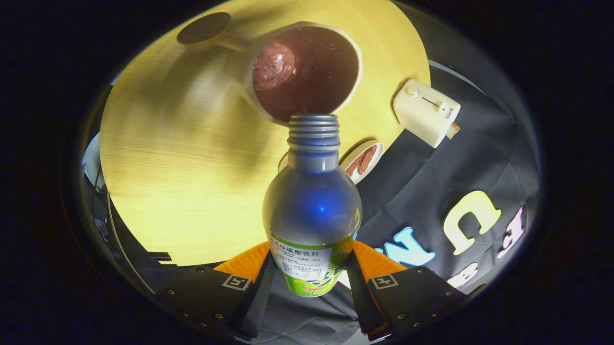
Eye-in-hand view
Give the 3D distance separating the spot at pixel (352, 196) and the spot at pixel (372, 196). About 697 mm.
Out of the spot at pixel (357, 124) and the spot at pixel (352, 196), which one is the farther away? The spot at pixel (357, 124).
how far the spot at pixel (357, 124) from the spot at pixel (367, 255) About 356 mm.
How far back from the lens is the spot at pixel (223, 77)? About 142 mm.
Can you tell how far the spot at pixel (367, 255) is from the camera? About 106 mm.
